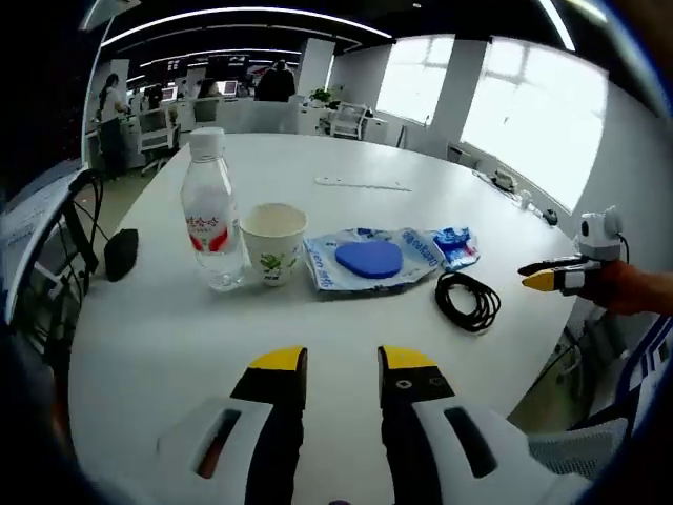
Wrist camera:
(1) Say the depth of pixel (404,368).
A) 3.3 in
B) 7.2 in
Solution: A
(2) Say the depth of the blue disc at (368,260).
A) 24.2 in
B) 47.3 in
C) 12.4 in
Solution: C
(3) Say the depth of pixel (212,231).
A) 7.0 in
B) 3.8 in
Solution: A
(4) Say the depth of the white round table at (347,162).
A) 28.0 in
B) 16.9 in
C) 10.2 in
D) 46.3 in
Solution: A
(5) Say the depth of the blue packet at (454,245).
A) 21.8 in
B) 15.4 in
Solution: B
(6) Say the depth of pixel (310,425).
A) 5.7 in
B) 12.6 in
C) 27.5 in
Solution: A
(7) How far off is pixel (256,166) from whoever took this picture?
A) 71.0 in
B) 38.8 in
C) 21.3 in
Solution: C
